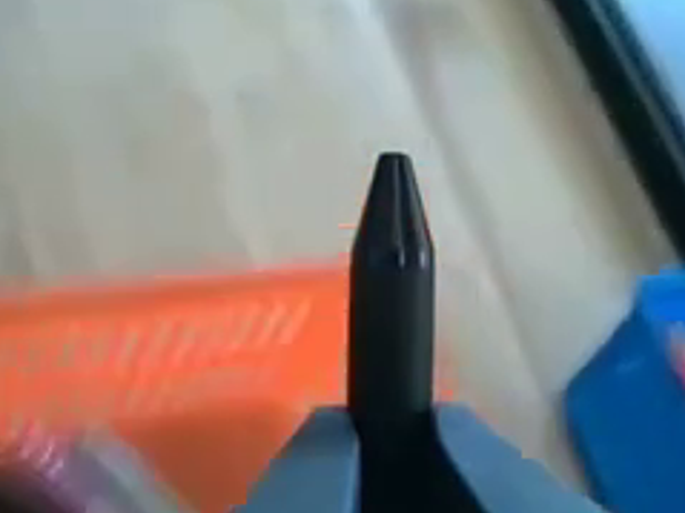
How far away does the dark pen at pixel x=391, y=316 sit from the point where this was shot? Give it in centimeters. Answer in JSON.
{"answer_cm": 9.9}
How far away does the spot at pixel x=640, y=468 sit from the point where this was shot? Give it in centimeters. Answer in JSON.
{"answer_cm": 27.2}
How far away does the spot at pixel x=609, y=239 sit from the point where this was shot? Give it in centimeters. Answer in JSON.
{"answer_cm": 35.7}
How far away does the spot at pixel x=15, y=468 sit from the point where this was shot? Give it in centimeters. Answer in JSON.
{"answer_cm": 20.4}
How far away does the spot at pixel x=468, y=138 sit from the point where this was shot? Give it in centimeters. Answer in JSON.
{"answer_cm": 34.7}
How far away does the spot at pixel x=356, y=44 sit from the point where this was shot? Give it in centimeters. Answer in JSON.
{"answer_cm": 34.3}
